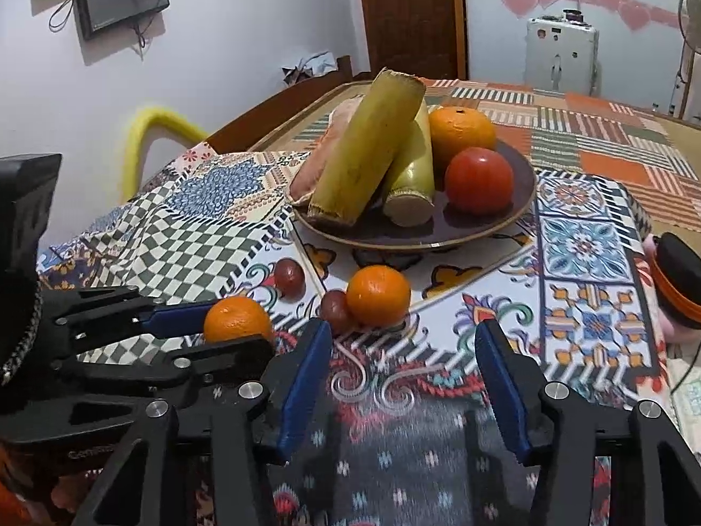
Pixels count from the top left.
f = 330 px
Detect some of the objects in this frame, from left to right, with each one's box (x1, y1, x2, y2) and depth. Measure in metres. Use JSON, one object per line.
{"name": "brown round plate", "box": [294, 141, 537, 252], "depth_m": 0.223}
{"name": "sugarcane piece", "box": [307, 69, 425, 227], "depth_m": 0.192}
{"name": "sugarcane piece", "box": [382, 101, 435, 227], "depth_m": 0.206}
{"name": "large orange fruit", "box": [429, 107, 497, 171], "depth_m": 0.243}
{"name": "red tomato", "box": [444, 147, 514, 215], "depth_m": 0.206}

